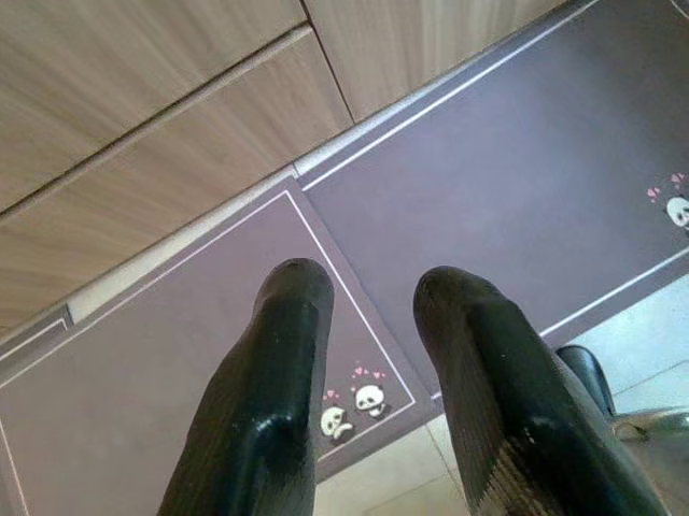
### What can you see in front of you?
I can see wood-look cabinet fronts, printed mats, pale floor tiles and the two dark fingers of my gripper.

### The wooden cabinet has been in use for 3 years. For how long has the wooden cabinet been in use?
3 years.

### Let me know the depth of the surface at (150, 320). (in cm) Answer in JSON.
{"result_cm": 75.4}

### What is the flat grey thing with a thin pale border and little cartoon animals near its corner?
It is a floor mat decorated with cartoon pandas.

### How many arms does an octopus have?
An octopus has eight arms.

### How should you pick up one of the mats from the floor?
Pinch it gently by an edge or corner and lift slowly so it doesn't snag or fold.

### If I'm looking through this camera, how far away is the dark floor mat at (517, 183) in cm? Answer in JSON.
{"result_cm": 66.6}

